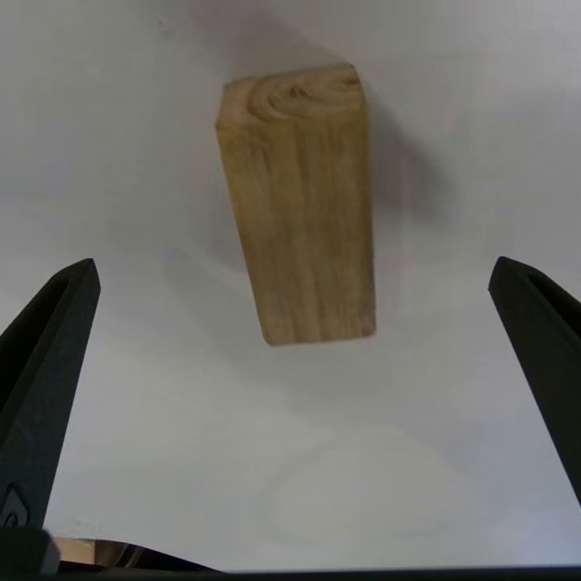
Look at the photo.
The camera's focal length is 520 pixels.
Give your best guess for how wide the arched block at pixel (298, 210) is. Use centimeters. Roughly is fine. 3 centimeters.
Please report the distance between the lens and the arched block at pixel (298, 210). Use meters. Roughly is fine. 0.11 meters.
